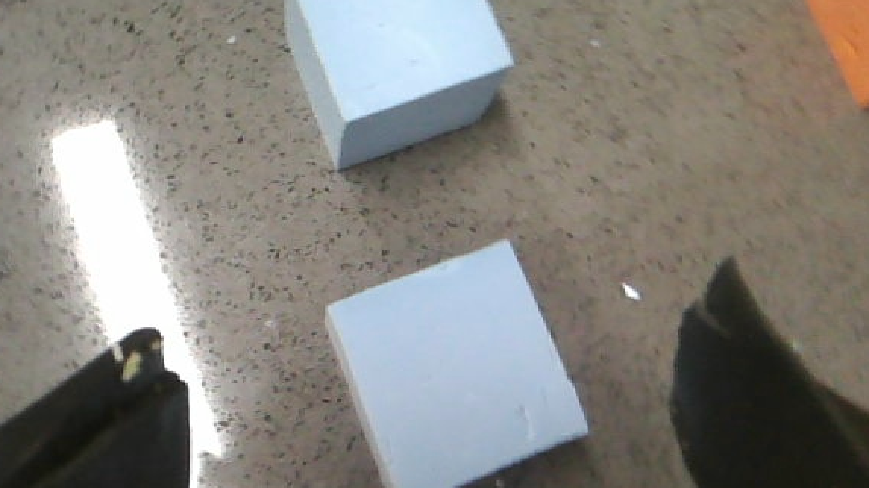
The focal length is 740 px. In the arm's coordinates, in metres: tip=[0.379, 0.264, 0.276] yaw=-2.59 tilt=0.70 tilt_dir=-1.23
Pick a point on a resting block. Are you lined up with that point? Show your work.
Resting block: at (856, 0)
Going straight down, the gripper lands at: (366, 399)
Gap right in the image ≈ 0.202 m
Gap up in the image ≈ 0.154 m
Image right, in the arm's axes = (cos(yaw), sin(yaw)) = (cos(-2.59), sin(-2.59)) = (-0.852, -0.524)
Image up, in the arm's axes = (-sin(yaw), cos(yaw)) = (0.524, -0.852)
Move = gap right × image right + gap up × image up = 0.202 × (-0.852, -0.524) + 0.154 × (0.524, -0.852) = (-0.091, -0.237) m
New position = tip + move = (0.379, 0.264) + (-0.091, -0.237) = (0.288, 0.027) m
Distance to move = √((-0.091)² + (-0.237)²) = 0.254 m
Lined up (within 0.02 m)? 0.254 ≥ 0.02, so no
